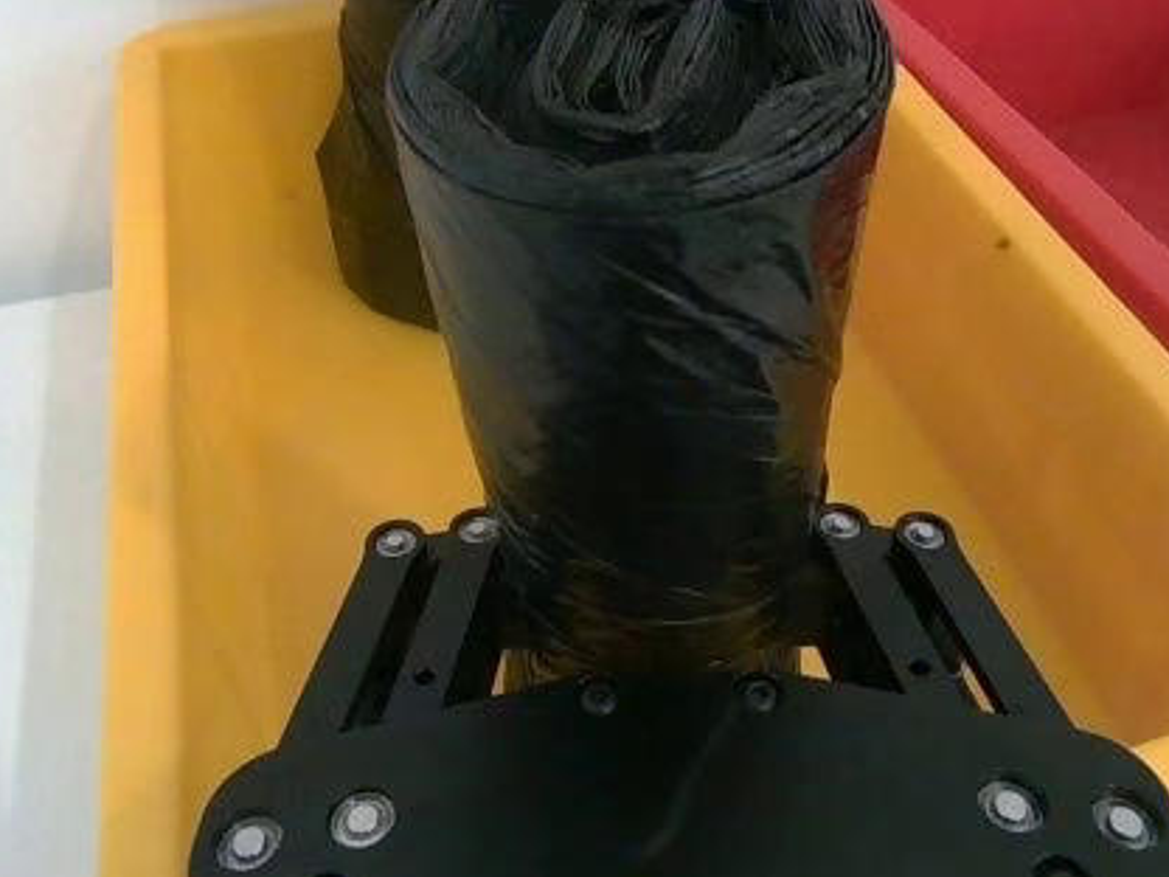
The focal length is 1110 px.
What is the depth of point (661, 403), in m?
0.104
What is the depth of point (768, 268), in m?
0.095
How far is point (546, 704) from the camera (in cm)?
11.3
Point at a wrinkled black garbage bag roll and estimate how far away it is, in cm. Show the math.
Pixel: (639, 102)
Opposite edges: (436, 302), (849, 281)
Size in the image = √((849 - 436)² + (302 - 281)²) = 414 px
Physical size ≈ 4.0 cm
Distance = focal length × physical size / size in the image = 1110 × 4.0 / 414 = 10.7 cm
